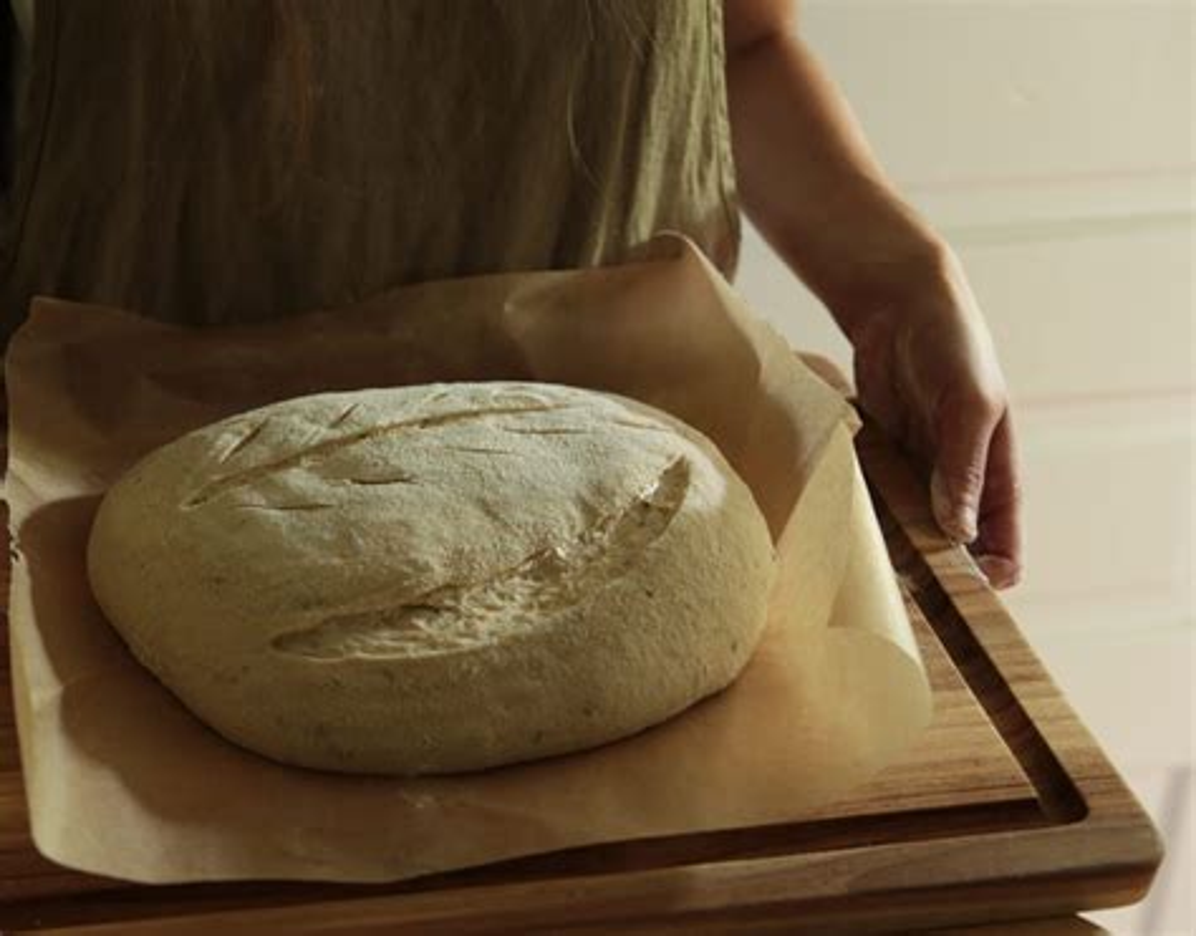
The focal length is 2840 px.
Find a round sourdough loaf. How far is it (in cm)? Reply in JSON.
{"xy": [437, 571], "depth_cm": 107.4}
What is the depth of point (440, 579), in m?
1.072
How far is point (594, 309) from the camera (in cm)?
128.2
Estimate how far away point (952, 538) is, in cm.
122.4
